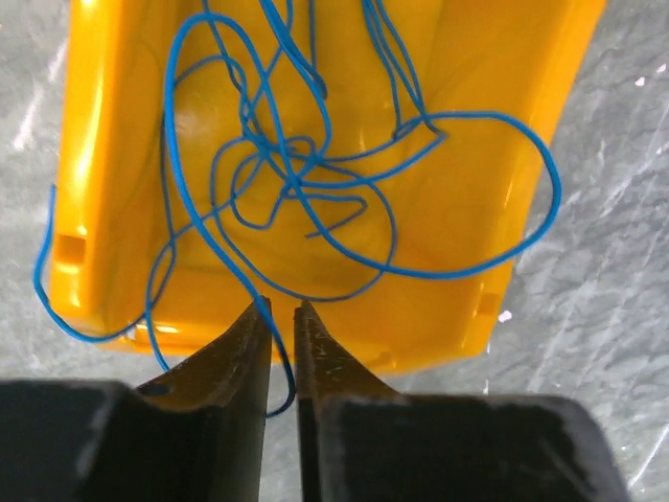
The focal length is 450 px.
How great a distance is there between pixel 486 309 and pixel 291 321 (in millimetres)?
58

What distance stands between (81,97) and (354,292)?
0.131 metres

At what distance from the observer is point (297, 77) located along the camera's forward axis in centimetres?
17.2

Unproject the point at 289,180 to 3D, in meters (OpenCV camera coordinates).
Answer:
(-0.019, -0.029, 0.183)

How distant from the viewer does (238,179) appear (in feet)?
0.587

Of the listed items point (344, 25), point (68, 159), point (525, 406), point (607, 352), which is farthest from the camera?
point (607, 352)

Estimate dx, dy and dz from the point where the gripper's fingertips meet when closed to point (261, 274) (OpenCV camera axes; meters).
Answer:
(-0.015, -0.008, 0.045)

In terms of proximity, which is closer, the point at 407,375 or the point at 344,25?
the point at 344,25

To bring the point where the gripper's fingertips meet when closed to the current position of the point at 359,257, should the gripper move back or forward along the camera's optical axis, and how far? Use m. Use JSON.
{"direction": "forward", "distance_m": 0.037}

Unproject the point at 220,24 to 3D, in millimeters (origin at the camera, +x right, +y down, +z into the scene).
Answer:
(-41, -82, 160)

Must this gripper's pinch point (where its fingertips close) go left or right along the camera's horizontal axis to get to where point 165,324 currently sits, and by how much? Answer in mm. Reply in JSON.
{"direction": "left", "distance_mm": 41}

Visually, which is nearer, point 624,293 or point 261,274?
point 261,274

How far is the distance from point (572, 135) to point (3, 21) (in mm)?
232

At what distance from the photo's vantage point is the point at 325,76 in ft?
0.572

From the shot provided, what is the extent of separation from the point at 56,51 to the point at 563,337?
26.7 cm

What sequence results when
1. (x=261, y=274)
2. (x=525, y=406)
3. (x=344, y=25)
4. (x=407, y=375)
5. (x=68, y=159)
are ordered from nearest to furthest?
(x=525, y=406), (x=68, y=159), (x=344, y=25), (x=261, y=274), (x=407, y=375)

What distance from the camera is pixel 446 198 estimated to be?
153mm

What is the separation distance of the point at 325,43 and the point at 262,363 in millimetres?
130

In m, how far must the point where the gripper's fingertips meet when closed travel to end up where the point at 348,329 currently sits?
0.038

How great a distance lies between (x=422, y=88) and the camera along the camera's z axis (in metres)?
0.181

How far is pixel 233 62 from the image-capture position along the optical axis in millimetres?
163

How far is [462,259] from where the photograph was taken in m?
0.139

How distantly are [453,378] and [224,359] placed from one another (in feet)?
0.582

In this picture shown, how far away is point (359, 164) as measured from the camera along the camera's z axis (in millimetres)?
188

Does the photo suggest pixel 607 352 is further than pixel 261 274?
Yes

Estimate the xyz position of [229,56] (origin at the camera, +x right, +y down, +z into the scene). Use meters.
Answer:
(-0.039, -0.071, 0.163)

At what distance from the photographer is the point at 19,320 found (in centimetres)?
18.0
